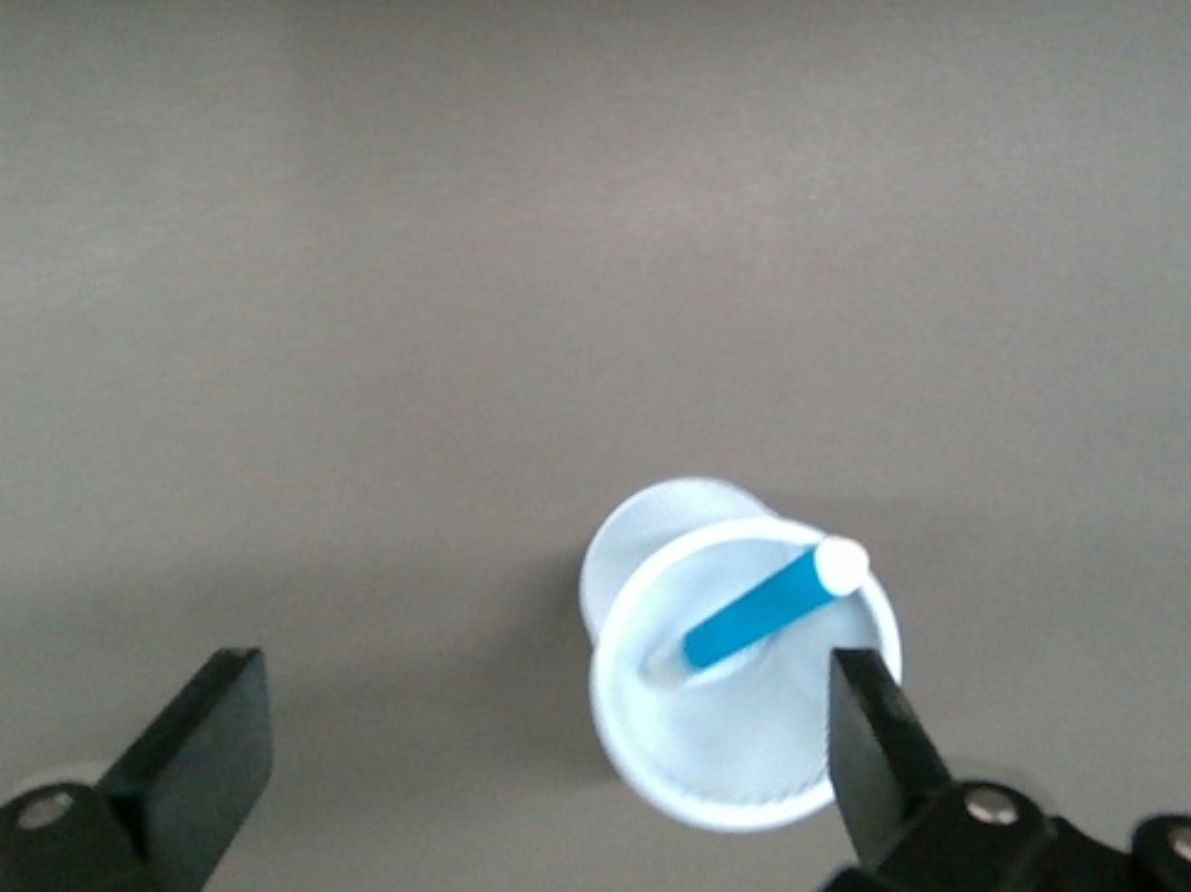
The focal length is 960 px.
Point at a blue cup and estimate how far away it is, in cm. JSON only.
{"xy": [747, 740], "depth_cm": 31.0}
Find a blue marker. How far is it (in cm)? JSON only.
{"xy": [762, 609], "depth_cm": 28.8}
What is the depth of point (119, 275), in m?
0.345
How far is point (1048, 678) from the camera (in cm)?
38.3
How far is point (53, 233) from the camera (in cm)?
34.2
